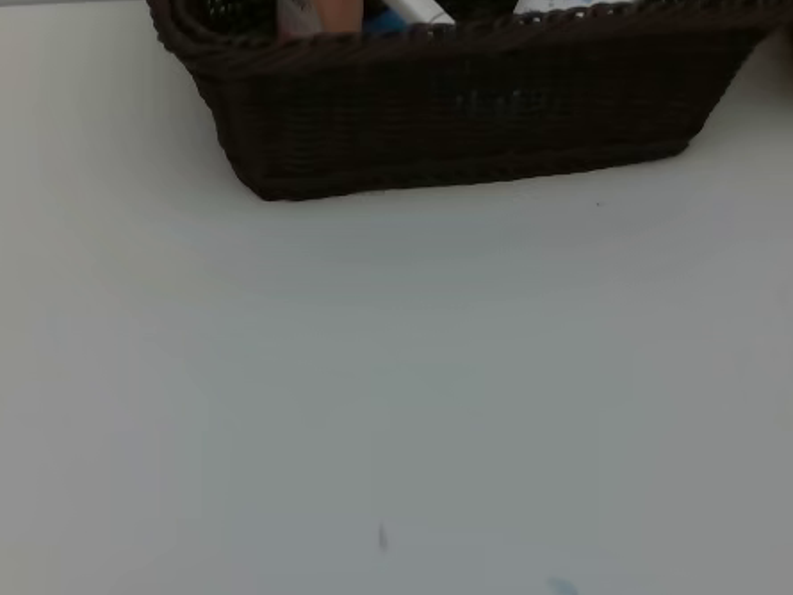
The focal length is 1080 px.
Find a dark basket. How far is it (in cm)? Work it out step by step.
Pixel: (499, 95)
Endpoints: (198, 87), (726, 87)
Size in pixels = 726 - 198 = 528 px
True size ~ 23.3 cm
Distance = focal length * true size / size in pixels = 1080 * 23.3 / 528 = 47.7 cm
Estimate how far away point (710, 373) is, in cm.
44.3
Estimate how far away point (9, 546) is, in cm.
38.4
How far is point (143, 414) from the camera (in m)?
0.423
